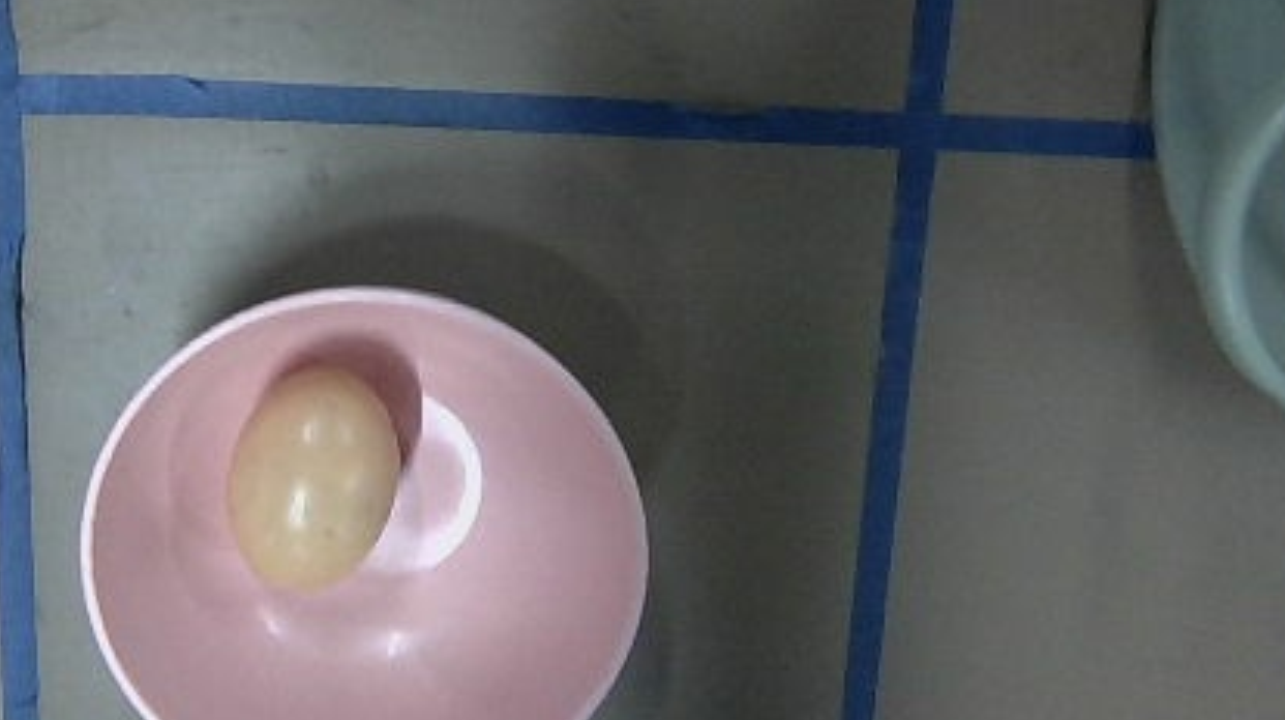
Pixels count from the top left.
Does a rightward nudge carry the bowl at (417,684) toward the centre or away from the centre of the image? Toward the centre.
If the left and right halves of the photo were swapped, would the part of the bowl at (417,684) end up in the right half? Yes.
